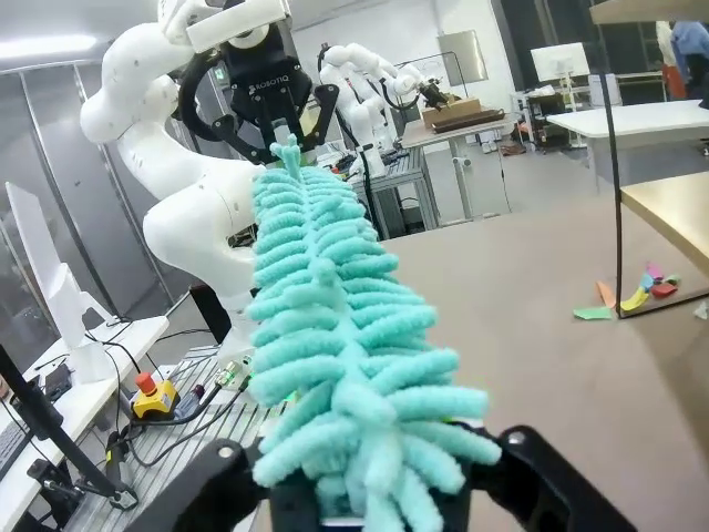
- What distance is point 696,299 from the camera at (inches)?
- Around 14.6 inches
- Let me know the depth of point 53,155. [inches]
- Around 109.4 inches
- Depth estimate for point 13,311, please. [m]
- Around 2.110 meters
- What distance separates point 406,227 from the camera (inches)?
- Around 109.4 inches
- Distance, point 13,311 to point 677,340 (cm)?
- Around 333.1 centimeters
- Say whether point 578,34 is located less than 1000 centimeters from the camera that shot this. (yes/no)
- Yes
